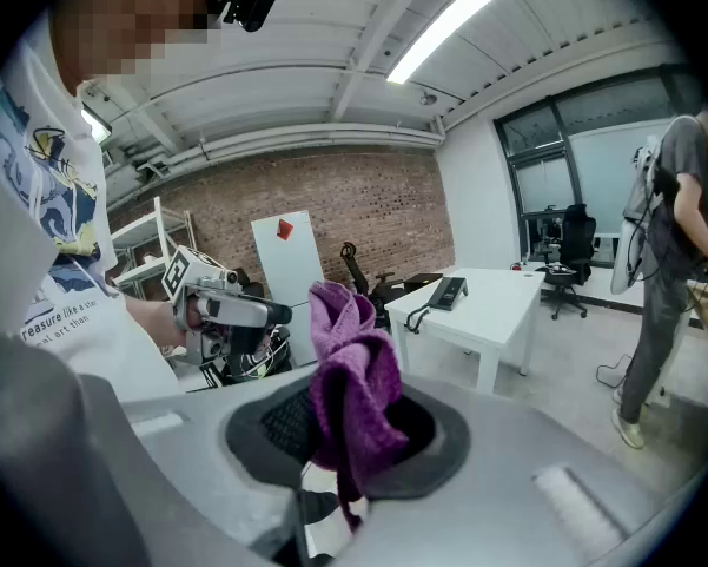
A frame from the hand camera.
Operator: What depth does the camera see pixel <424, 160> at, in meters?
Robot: That's 2.573m.
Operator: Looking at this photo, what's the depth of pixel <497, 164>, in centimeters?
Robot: Estimated at 175.3cm.
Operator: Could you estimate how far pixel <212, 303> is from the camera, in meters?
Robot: Roughly 0.176m from the viewpoint.
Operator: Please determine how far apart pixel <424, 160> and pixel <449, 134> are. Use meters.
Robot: The distance is about 0.617m.
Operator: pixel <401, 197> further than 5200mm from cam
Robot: no
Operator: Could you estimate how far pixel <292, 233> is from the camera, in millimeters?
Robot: I'd say 1480mm.
